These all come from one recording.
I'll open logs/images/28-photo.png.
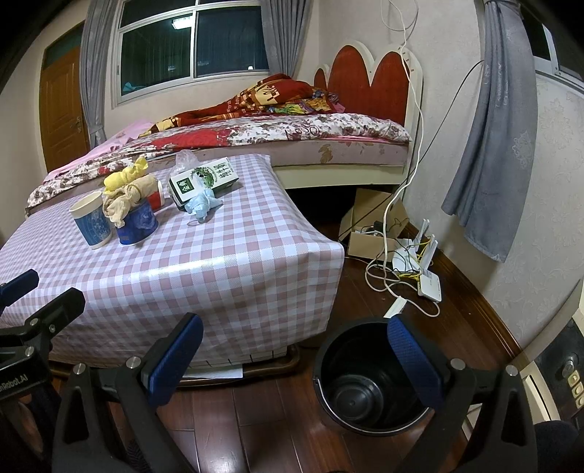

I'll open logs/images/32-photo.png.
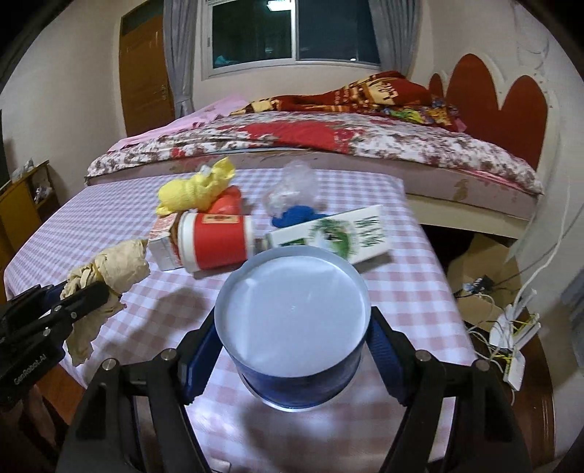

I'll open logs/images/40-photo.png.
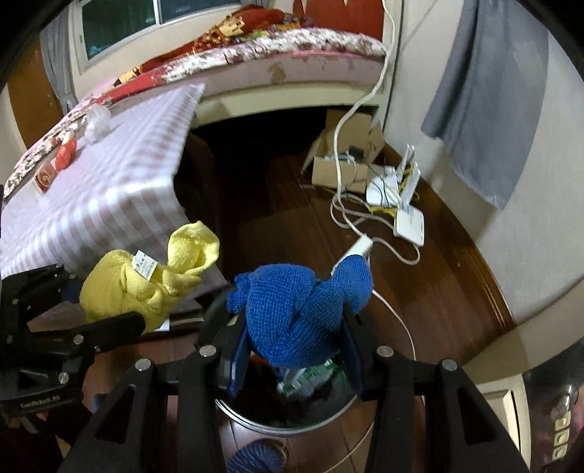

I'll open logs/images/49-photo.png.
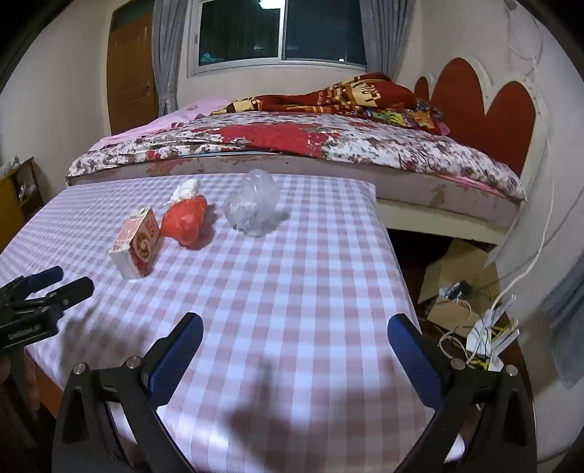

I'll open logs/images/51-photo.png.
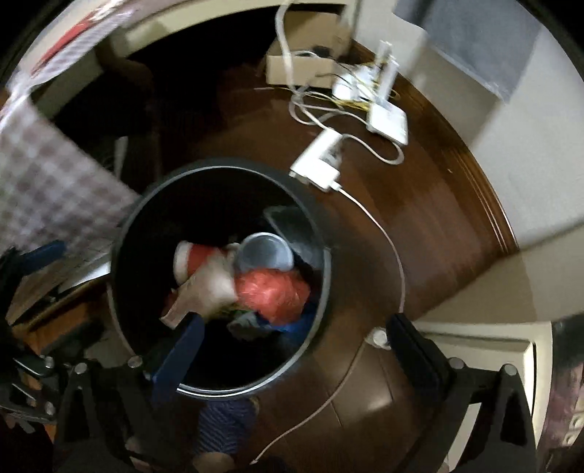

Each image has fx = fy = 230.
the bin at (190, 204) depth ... 257 mm
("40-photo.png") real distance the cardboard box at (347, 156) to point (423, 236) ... 430 mm
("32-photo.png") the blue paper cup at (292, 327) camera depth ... 89 mm
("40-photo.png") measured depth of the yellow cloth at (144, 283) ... 115 mm
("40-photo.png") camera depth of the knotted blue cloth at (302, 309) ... 95 mm
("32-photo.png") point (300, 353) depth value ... 80 mm
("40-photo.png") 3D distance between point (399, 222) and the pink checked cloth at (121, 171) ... 685 mm
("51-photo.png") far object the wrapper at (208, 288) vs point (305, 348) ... the wrapper at (208, 288)
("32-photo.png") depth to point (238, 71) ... 1492 mm
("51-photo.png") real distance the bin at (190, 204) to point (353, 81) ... 618 mm
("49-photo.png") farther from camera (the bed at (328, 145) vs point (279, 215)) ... the bed at (328, 145)
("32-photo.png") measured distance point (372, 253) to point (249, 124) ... 615 mm
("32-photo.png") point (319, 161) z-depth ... 545 mm
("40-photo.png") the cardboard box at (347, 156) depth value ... 821 mm
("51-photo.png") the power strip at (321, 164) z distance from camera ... 421 mm
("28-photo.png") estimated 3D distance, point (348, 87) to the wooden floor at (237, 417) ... 1782 mm
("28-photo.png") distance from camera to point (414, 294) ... 765 mm
